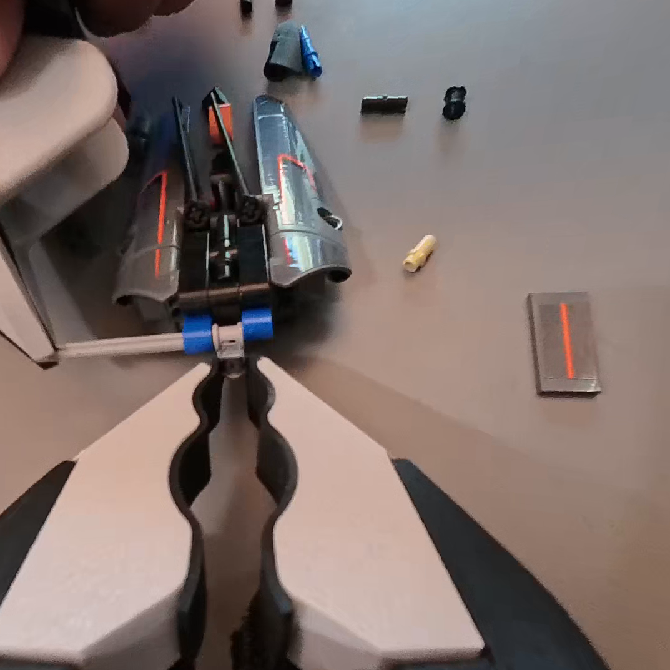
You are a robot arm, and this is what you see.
- So how far away from us is point (35, 161) in this picture?
[a] 0.177m
[b] 0.057m
[c] 0.083m
[d] 0.122m
- d
- How much distance separates the camera from point (459, 497)?
[a] 0.077m
[b] 0.147m
- b
- Compute the depth of point (68, 13) in camera coordinates.
[a] 0.123m
[b] 0.471m
[c] 0.241m
- a
